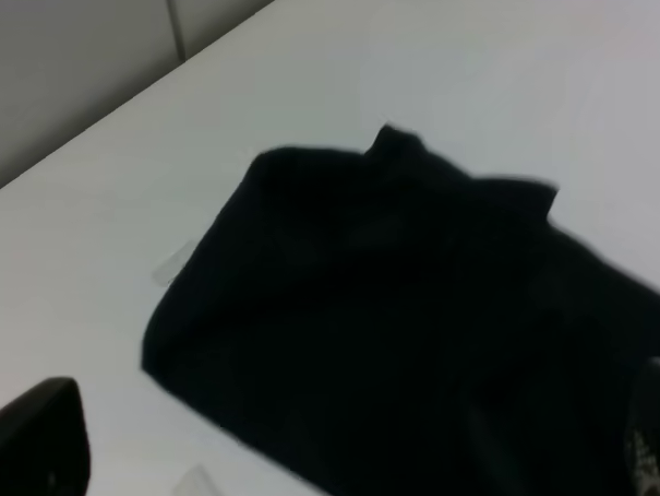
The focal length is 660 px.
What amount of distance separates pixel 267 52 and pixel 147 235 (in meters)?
0.156

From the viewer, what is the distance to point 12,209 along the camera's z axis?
0.364m

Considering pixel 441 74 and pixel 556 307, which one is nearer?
pixel 556 307

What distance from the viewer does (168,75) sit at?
16.61 inches

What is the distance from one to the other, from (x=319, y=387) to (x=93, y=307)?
0.389 feet

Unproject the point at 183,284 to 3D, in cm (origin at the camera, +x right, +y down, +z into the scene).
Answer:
(-7.5, 1.9, 34.2)

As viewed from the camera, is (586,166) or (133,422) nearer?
(133,422)

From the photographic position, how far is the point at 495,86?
41.6 cm

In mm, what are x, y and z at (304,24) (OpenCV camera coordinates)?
(-17, -150, 450)

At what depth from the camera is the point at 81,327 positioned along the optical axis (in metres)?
0.323

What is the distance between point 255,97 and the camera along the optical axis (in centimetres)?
41.1

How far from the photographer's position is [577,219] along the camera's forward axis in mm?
360

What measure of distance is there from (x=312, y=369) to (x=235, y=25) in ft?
0.917

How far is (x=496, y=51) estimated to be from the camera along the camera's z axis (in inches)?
17.08

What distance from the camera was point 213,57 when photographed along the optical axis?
432 mm

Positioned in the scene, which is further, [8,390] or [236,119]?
[236,119]

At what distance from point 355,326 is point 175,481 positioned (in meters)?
0.109

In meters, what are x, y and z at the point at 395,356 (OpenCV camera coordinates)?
(0.031, 0.052, 0.320)

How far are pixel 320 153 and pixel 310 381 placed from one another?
0.139 m

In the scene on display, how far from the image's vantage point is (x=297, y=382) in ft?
1.023

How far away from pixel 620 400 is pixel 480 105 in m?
0.191
